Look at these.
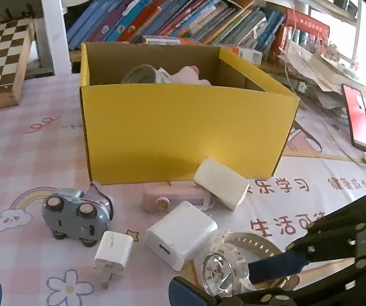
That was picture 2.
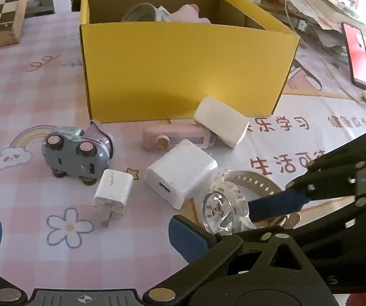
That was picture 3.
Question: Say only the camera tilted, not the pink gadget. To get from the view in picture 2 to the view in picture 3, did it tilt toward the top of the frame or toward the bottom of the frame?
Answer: toward the bottom of the frame

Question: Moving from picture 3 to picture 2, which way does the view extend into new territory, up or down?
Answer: up

